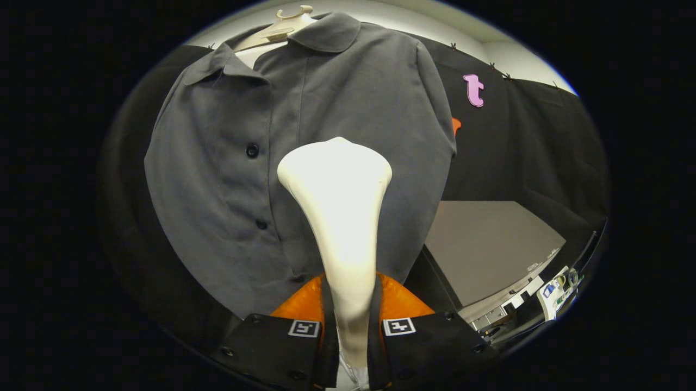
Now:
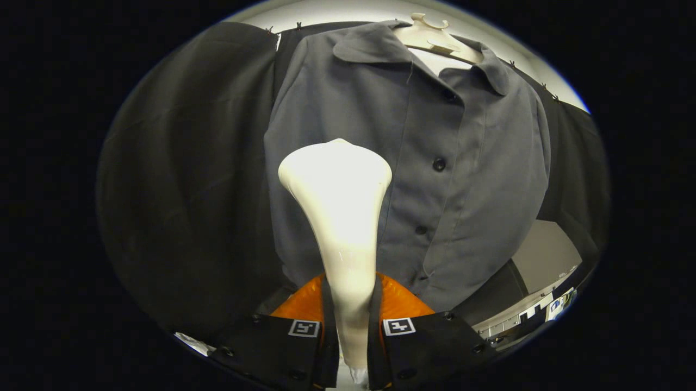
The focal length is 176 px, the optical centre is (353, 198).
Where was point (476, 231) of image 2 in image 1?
hidden
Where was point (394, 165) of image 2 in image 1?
[219, 159]
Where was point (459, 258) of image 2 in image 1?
hidden
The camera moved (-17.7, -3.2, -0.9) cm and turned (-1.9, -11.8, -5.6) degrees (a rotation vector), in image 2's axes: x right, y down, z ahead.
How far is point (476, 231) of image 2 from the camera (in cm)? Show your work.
In image 1: hidden, so can't triangulate
Estimated depth: about 21.8 cm
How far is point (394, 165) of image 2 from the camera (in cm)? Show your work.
In image 1: (219, 159)
Lens distortion: too large to triangulate
Estimated depth: about 20.7 cm
